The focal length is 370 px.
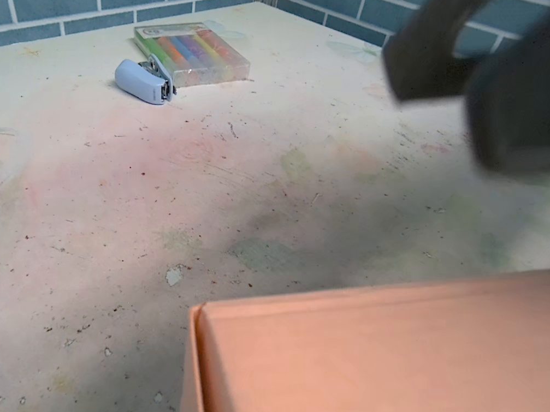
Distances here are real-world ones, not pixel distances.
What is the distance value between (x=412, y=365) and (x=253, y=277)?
0.16 meters

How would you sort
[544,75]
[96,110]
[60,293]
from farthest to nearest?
[96,110] > [60,293] > [544,75]

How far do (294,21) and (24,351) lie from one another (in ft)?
2.20

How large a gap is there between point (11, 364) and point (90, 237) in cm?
9.1

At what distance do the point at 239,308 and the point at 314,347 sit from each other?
0.02 m

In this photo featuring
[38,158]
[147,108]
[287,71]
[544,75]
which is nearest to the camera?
[544,75]

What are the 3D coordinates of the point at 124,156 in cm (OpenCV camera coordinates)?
(-13.2, -4.0, 30.7)

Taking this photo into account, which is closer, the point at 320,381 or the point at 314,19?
the point at 320,381

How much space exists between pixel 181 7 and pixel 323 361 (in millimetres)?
719

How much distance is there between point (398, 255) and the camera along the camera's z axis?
0.29 m

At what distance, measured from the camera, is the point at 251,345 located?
0.07 meters

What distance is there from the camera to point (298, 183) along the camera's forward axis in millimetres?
327

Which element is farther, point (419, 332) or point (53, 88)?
point (53, 88)

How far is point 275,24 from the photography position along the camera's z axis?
2.198 ft

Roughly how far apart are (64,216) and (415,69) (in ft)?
0.75

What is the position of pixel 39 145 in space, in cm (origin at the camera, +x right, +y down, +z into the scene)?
(-20.4, -4.9, 29.3)

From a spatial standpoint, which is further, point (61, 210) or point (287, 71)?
point (287, 71)

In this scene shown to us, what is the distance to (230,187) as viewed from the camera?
0.998 ft

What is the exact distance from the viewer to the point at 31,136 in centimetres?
30.1

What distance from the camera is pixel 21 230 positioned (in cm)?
22.0

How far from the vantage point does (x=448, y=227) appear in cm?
32.4

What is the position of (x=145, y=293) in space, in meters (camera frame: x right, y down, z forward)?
(-0.079, 0.050, 0.207)

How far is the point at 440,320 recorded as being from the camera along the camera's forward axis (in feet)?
0.30
